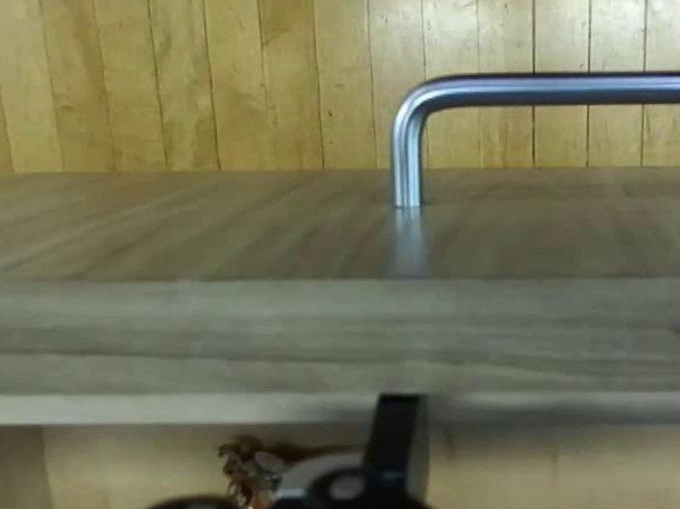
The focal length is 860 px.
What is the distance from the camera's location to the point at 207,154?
1043mm

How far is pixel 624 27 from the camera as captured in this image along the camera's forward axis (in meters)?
0.92

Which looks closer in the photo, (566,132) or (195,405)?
(195,405)

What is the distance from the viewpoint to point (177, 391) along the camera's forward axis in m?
0.15

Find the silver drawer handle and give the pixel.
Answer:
(618, 89)

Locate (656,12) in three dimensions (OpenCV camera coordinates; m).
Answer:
(0.342, -0.265, 0.905)

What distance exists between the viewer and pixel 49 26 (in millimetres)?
1044

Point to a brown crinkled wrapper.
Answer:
(253, 475)

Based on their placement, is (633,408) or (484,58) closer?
(633,408)

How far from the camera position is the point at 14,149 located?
108.4 centimetres

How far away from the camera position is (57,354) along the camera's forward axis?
15.7cm

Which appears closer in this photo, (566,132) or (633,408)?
(633,408)

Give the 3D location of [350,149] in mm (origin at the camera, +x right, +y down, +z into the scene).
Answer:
(15, -120, 1008)

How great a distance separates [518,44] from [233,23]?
12.46 inches

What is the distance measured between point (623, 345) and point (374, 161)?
2.875 ft

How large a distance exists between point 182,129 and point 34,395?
0.91m

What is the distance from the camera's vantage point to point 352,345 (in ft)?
0.48

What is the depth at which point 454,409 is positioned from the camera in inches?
5.70
